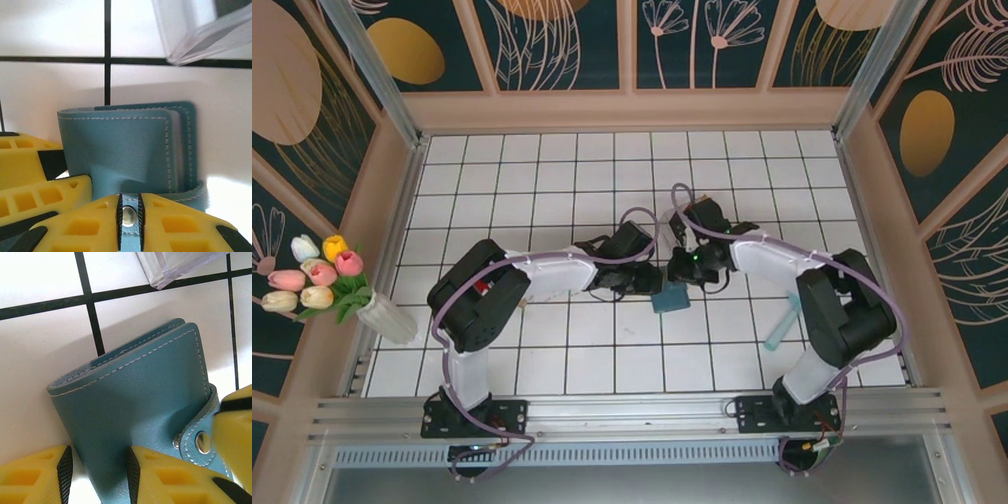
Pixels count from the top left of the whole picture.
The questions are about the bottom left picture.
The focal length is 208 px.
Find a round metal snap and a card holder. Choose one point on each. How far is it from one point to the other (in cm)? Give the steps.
Round metal snap: at (201, 442), depth ~ 9.6 cm
Card holder: at (139, 409), depth ~ 8.9 cm
Difference in the image plane ~ 3.5 cm
Depth difference = 9.6 - 8.9 = 0.7 cm
Distance = sqrt(difference in the image plane**2 + depth difference**2) = sqrt(3.5**2 + 0.7**2) = 3.6 cm
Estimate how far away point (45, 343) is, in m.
0.084
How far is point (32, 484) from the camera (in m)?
0.071
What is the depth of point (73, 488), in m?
0.098
